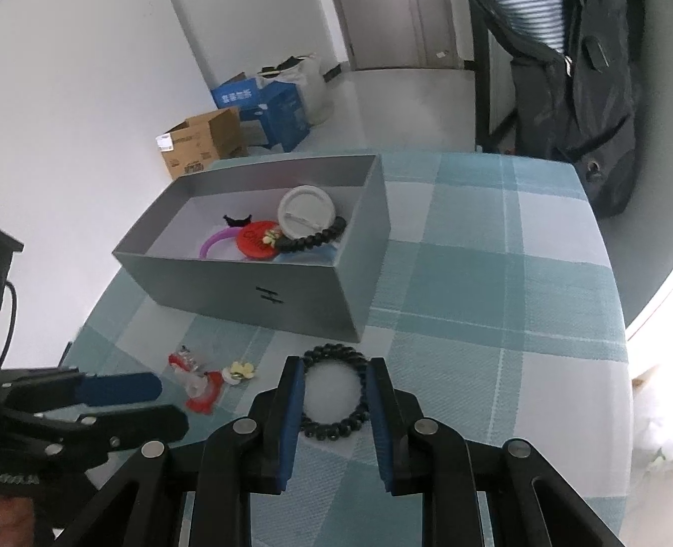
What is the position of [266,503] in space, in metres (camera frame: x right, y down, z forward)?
(-0.035, 0.112, 0.118)

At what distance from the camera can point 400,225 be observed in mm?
224

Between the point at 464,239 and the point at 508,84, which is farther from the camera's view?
the point at 508,84

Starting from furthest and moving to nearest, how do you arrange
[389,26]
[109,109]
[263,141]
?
[389,26] > [263,141] > [109,109]

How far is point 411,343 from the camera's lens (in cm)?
16.1

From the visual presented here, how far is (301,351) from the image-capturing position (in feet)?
0.57

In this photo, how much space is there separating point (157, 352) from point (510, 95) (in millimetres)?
1354

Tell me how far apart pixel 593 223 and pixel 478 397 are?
6.78 inches

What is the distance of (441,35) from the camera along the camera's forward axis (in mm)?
1619

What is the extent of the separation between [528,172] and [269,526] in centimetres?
32.4

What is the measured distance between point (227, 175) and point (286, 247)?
8.6cm

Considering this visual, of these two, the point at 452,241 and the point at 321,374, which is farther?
the point at 452,241

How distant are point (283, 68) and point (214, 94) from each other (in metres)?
0.35

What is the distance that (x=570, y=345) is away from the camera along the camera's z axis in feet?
0.43

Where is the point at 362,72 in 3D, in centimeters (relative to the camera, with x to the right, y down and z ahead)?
(19.5, -155.2, 201.4)

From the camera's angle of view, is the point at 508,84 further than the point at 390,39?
No

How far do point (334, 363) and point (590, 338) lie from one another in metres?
0.15

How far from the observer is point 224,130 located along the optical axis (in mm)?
874

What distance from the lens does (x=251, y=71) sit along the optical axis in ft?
4.24

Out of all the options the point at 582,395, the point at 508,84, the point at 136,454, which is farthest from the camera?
the point at 508,84

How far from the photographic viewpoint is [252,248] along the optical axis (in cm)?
22.4

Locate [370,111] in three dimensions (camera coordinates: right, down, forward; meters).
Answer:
(0.172, -0.825, 1.419)

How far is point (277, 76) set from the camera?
3.866 feet
